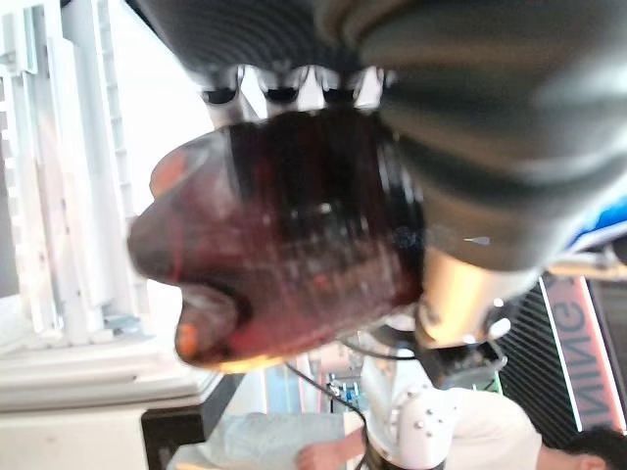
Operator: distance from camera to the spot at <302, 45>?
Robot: 0.072m.
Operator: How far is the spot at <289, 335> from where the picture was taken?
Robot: 0.092m.
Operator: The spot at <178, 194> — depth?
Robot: 0.089m.
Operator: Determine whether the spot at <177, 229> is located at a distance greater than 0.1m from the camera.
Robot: No.
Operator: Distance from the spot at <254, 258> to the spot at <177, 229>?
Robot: 0.023m.
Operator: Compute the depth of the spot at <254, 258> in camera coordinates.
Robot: 0.084m.
